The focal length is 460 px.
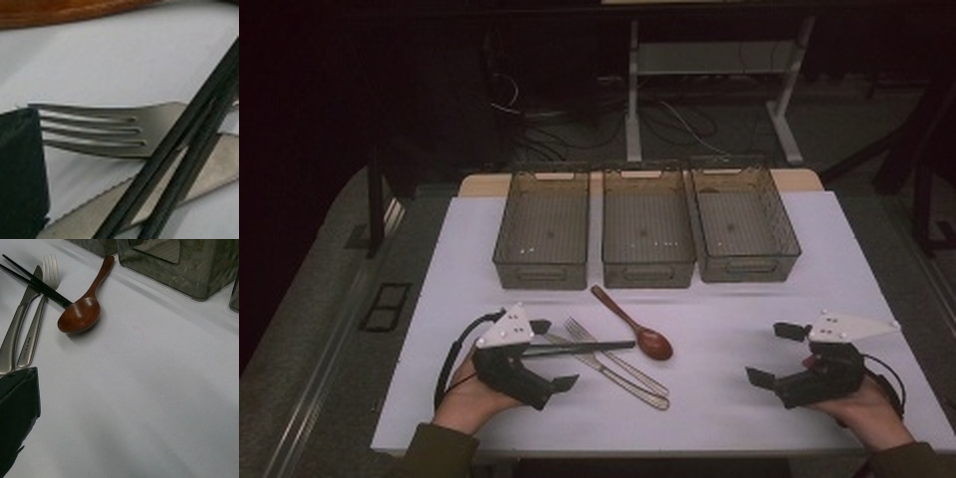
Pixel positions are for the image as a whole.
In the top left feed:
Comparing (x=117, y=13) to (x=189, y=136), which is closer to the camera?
(x=189, y=136)

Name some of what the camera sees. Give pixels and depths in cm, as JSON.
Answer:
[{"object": "chopsticks", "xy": [161, 159], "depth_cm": 16.7}, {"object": "fork", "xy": [130, 127], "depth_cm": 17.8}]

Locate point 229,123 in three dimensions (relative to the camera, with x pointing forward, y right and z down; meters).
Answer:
(0.177, 0.043, 0.002)

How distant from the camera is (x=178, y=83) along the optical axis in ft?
0.64

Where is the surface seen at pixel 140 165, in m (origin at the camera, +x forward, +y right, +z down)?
(0.173, 0.008, 0.017)

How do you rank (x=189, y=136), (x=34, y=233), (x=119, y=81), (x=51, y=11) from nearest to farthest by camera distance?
1. (x=34, y=233)
2. (x=189, y=136)
3. (x=119, y=81)
4. (x=51, y=11)

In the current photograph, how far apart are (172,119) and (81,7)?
7.5cm

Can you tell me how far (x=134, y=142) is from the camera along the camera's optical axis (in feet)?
0.57

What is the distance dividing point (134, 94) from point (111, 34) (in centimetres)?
3.7

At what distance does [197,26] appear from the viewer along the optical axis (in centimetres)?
21.3

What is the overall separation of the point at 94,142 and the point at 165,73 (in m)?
0.05

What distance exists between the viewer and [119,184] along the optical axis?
0.17 metres

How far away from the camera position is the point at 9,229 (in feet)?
0.27

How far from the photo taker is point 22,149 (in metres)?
0.08

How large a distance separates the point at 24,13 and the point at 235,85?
0.10 m

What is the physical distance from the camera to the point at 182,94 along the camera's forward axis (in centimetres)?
19.0

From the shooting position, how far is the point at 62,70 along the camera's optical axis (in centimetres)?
20.6

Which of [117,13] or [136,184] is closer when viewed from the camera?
[136,184]
